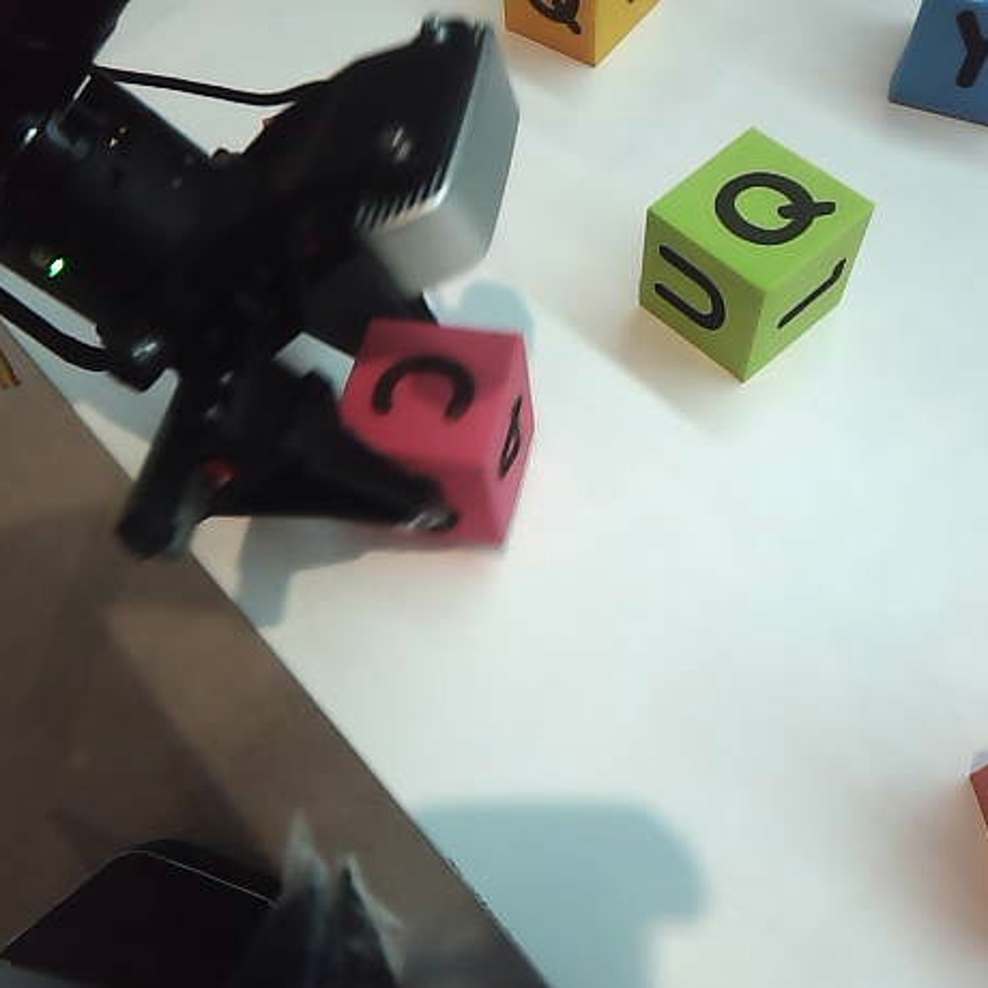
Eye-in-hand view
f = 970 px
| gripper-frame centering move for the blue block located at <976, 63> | right by 21.0 centimetres, up by 3.4 centimetres |
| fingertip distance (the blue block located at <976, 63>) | 40.1 centimetres |
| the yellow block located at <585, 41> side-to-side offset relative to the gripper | right by 7.2 centimetres |
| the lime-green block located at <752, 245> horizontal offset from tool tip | right by 11.1 centimetres |
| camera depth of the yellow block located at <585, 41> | 41.9 centimetres |
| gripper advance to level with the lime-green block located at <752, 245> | 25.3 centimetres |
